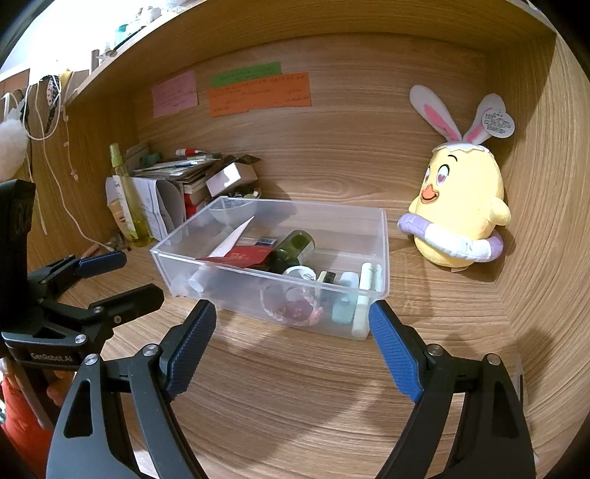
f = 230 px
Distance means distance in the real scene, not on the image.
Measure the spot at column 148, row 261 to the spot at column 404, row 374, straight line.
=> Approximately 0.417m.
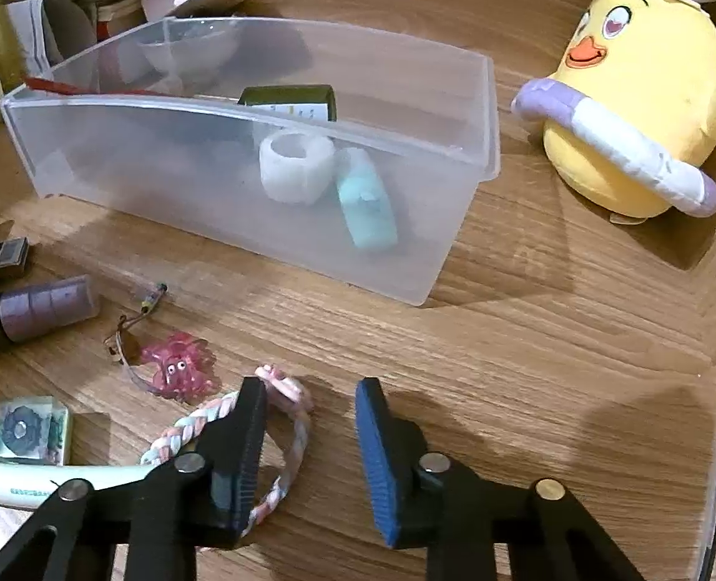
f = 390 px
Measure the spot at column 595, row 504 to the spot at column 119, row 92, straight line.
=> Approximately 0.370m.
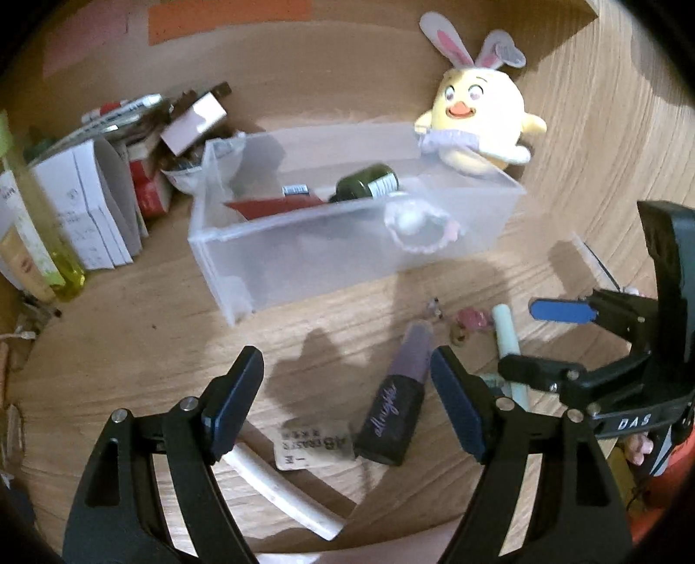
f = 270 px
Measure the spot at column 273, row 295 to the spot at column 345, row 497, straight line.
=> Approximately 0.133m.
